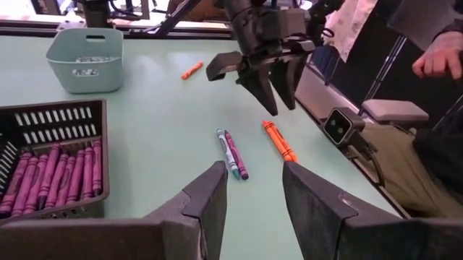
Q: What lateral direction should the gripper take to retreat from the slim pink-purple crayon at <17, 180>?
A: Right
Q: Down or up in the picture: which way must the purple crayon at <243, 172> go to end up at the orange crayon at <192, 71>?
A: Up
Q: To reach where the purple crayon at <243, 172> sits, must the orange crayon at <192, 71> move closer to the camera or farther from the camera?
A: Closer
Q: how far and which way, in camera directions (left/right, up/down, forward/back), is the slim pink-purple crayon at <17, 180> from the orange crayon at <192, 71>? Answer in metres.
A: 0.128 meters to the left, 0.179 meters down, 0.268 meters back
Q: If the slim pink-purple crayon at <17, 180> stays put, which way does the purple crayon at <243, 172> go to reach it, right or left?
A: Left
